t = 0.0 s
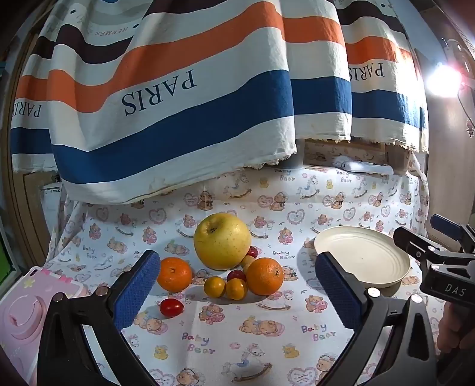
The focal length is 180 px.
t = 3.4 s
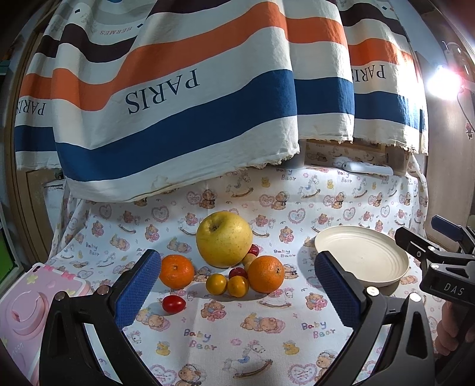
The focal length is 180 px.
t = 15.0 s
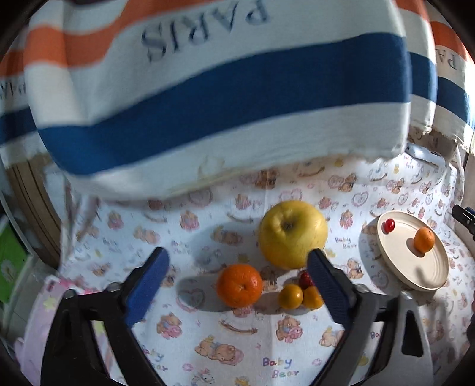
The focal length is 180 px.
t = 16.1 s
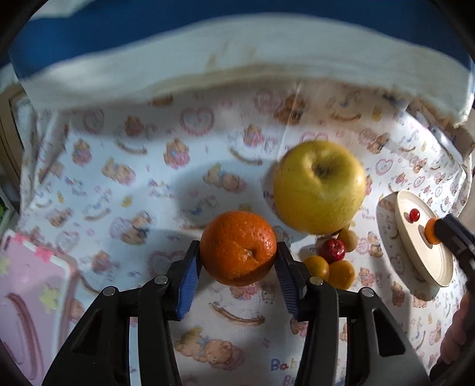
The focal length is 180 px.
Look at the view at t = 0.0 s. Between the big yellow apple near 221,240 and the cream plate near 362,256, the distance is 25.4 centimeters.
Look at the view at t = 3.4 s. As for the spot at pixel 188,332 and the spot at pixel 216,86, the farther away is the spot at pixel 216,86.
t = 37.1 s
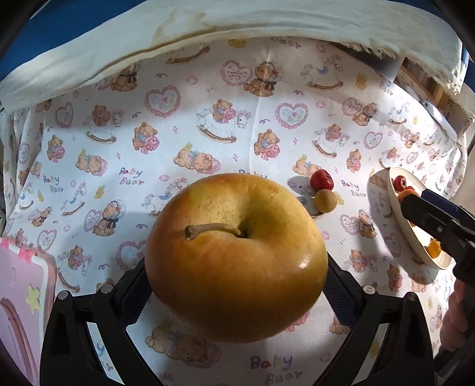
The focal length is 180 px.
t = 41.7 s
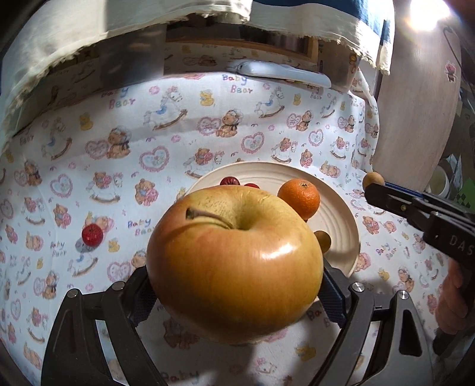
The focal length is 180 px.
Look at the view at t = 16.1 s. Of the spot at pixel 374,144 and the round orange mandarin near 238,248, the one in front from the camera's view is the round orange mandarin near 238,248.
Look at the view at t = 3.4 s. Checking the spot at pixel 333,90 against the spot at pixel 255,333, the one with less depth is the spot at pixel 255,333.
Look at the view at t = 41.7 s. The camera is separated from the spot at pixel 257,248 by 6.5 centimeters.
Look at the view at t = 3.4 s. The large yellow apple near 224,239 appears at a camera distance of 23.9 centimeters.
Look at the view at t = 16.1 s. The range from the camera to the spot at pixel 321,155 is 13.2 centimeters.
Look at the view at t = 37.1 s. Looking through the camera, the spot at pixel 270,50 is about 11.6 centimeters away.
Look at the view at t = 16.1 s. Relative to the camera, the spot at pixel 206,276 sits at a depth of 13.3 centimeters.
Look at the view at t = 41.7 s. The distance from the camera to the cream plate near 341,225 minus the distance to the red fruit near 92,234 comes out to 4.2 centimeters.
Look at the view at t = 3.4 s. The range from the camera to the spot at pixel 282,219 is 34.3 centimeters.
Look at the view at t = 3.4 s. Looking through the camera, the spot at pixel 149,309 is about 17.9 centimeters away.
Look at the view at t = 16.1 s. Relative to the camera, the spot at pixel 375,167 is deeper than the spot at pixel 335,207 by 8.5 centimeters.
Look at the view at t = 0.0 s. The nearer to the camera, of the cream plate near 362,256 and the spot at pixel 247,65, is the spot at pixel 247,65.
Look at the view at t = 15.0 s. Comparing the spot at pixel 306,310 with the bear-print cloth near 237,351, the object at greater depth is the spot at pixel 306,310.
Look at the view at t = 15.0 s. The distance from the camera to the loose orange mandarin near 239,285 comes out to 16.9 centimeters.
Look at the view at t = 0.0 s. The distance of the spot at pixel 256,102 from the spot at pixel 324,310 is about 27.1 centimeters.
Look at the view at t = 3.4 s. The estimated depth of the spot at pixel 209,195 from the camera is 32.1 centimeters.
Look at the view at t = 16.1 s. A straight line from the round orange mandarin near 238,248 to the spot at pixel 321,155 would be 9.7 centimeters long.
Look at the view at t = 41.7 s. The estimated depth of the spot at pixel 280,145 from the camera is 26.8 centimeters.
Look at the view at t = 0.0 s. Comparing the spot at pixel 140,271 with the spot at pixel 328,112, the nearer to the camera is the spot at pixel 140,271.
